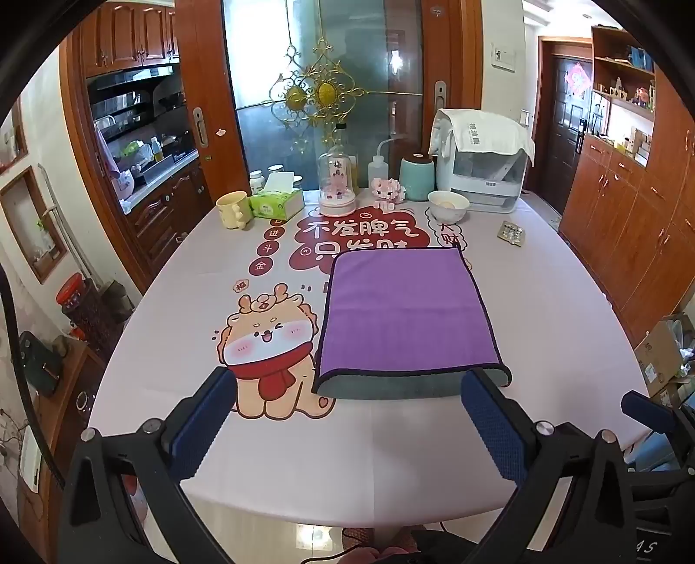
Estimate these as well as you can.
Let me know the depth of the purple towel at pixel column 404, row 312. Measure in cm. 45.7 centimeters
Let me know the depth of the yellow mug at pixel column 231, row 209. Measure in cm. 65.4 centimeters
Let me know the depth of the white bowl at pixel column 447, row 203. Measure in cm. 66.7 centimeters
